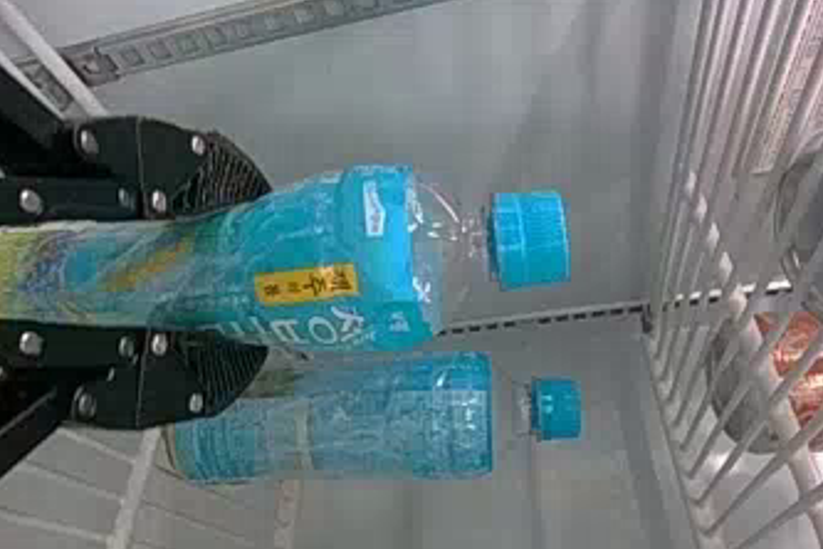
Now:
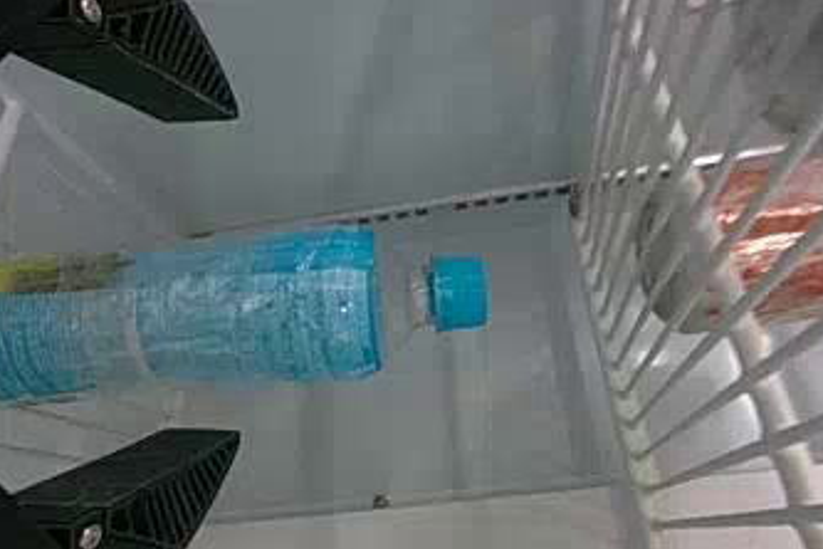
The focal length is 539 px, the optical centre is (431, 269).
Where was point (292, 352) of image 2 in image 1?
[425, 454]
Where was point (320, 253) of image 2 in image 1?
[449, 375]
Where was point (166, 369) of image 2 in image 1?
[325, 463]
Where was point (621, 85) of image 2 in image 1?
[689, 241]
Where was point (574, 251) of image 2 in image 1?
[648, 363]
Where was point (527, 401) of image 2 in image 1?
[606, 504]
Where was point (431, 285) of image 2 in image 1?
[535, 402]
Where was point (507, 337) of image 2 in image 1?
[586, 441]
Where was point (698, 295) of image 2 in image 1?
[763, 423]
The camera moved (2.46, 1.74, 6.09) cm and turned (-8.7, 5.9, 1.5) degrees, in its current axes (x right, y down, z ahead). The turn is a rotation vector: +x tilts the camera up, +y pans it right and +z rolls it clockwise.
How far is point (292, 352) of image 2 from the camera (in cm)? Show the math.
Match in image 1: (425, 454)
Lens distortion: small
Corrected for the turn = (425, 454) rotated by (8.7, -5.9, -1.5) degrees = (374, 368)
Disparity in x = 374 − 292 = 82 px
Pixels from centre = 374 − 431 = -57 px
Depth = (focal length × move right − pixels from centre × move ahead) / disparity = (539 × 2.46 − (-57) × 6.09) / 82 = (1325.94 − (-347.13)) / 82 = 1673.07 / 82 = 20.4 cm
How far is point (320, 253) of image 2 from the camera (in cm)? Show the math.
Match in image 1: (449, 375)
Lens distortion: small
Corrected for the turn = (449, 375) rotated by (8.7, -5.9, -1.5) degrees = (395, 292)
Disparity in x = 395 − 320 = 75 px
Pixels from centre = 395 − 431 = -36 px
Depth = (focal length × move right − pixels from centre × move ahead) / disparity = (539 × 2.46 − (-36) × 6.09) / 75 = (1325.94 − (-219.24)) / 75 = 1545.18 / 75 = 20.6 cm
